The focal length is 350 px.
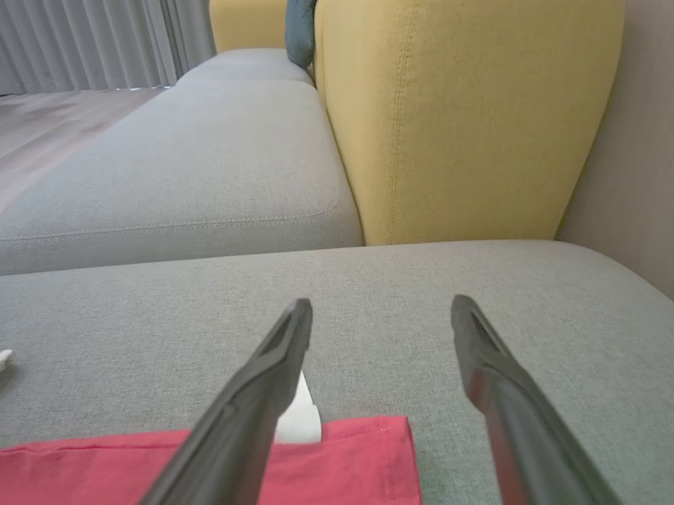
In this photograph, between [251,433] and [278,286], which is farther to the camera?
[278,286]

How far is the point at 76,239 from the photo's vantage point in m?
0.51

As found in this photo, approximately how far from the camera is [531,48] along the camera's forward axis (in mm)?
372

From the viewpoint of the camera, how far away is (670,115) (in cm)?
35.5

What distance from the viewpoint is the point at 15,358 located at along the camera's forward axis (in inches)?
10.30

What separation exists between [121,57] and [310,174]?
3.41 meters

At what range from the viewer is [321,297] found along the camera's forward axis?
306 mm

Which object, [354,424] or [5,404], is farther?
[5,404]

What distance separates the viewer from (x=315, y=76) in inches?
61.57

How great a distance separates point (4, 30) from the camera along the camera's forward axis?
2.99m

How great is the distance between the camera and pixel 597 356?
0.780 feet

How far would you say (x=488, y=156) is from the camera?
0.43m

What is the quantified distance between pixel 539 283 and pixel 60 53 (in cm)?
408.2

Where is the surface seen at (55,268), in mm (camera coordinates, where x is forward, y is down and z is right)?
(511, 23, -387)

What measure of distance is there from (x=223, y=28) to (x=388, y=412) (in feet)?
9.10

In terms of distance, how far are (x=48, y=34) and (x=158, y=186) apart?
360.4cm

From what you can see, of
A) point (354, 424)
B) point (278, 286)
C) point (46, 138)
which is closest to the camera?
point (354, 424)

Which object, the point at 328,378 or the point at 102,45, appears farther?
the point at 102,45

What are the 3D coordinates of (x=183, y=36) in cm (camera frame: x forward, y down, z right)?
(313.3, -180.2, -126.9)

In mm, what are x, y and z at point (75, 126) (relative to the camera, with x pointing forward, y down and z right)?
(2271, -753, -1564)

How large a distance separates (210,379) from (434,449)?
5.92 inches

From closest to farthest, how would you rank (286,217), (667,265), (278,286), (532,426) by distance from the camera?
(532,426) → (278,286) → (667,265) → (286,217)

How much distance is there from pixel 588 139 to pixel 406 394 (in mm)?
438
